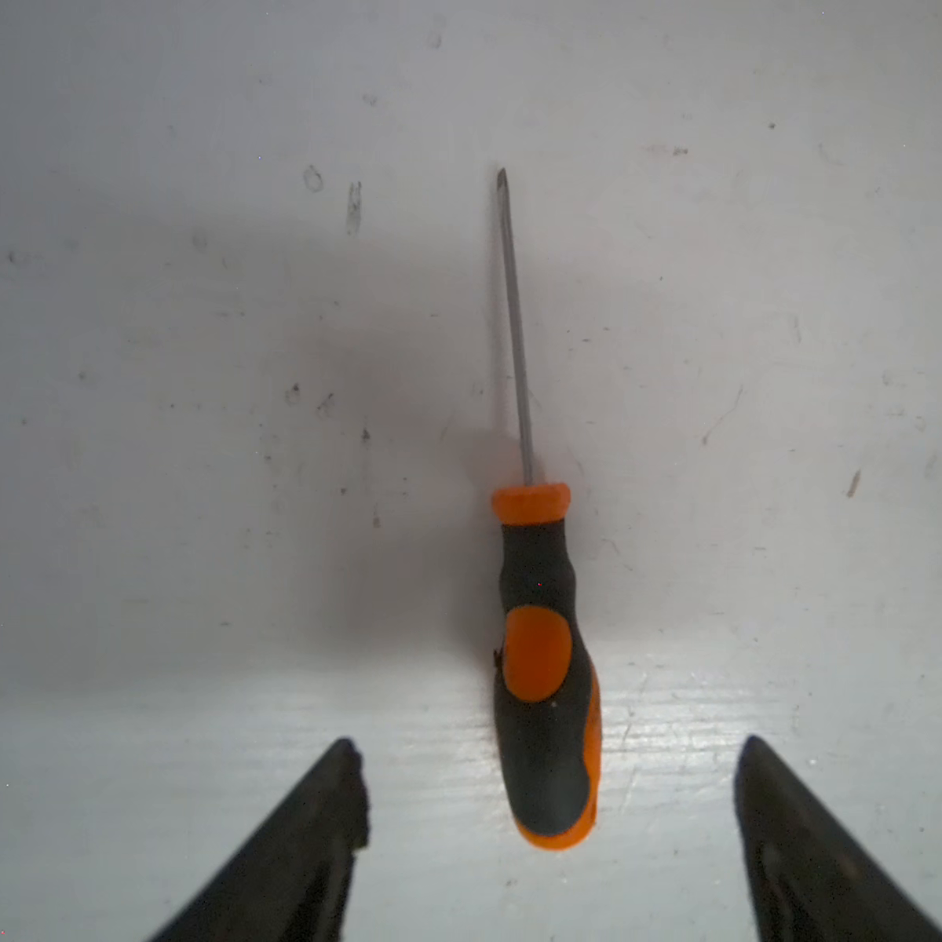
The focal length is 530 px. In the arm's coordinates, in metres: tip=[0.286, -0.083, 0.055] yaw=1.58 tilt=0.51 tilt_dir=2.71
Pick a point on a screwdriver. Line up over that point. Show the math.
Screwdriver: pixel (545, 672)
Spot straight below the gripper: (513, 700)
Error right in the picture ≈ 0.007 m
Error up in the picture ≈ 0.006 m
Picture right, in the arm's axes = (cos(yaw), sin(yaw)) = (cos(1.58), sin(1.58)) = (-0.009, 1.000)
Picture up, in the arm's axes = (-sin(yaw), cos(yaw)) = (-1.000, -0.009)
Move = error right · picture right + error up · picture up = 0.007 · (-0.009, 1.000) + 0.006 · (-1.000, -0.009) = (-0.006, 0.007) m
Goal = tip + move = (0.286, -0.083) + (-0.006, 0.007) = (0.280, -0.076) m
Distance to move = √((-0.006)² + 0.007²) = 0.009 m
Lined up before moving (within 0.02 m)? 0.009 < 0.02, so yes
